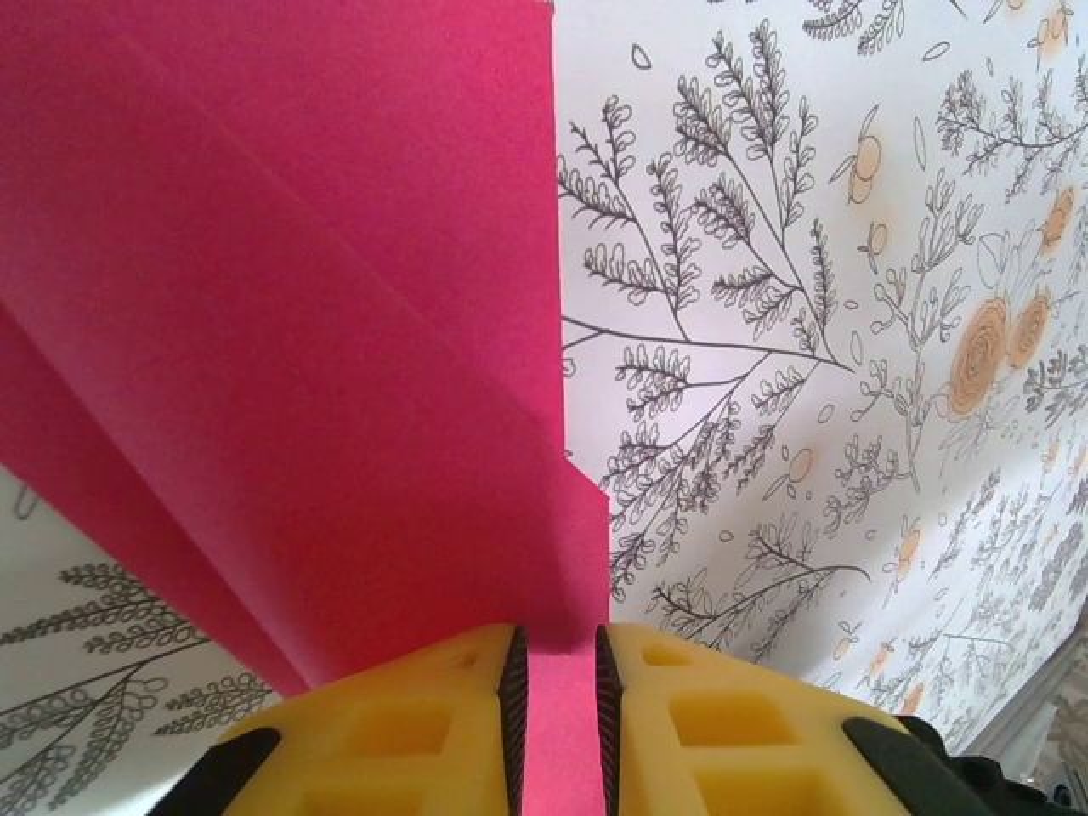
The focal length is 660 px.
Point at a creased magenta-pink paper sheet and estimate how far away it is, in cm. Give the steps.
Location: (379, 502)
Endpoints: (185, 531), (400, 301)
Span in pixels = √((400 - 185)² + (531 - 301)²) = 315 px
Real span ≈ 3.3 cm
Depth = focal length × real span / span in pixels = 660 × 3.3 / 315 = 6.9 cm
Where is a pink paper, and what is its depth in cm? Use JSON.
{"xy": [402, 114], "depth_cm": 6.9}
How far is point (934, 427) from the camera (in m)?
0.205
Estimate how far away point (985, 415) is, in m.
0.231
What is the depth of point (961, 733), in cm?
36.5
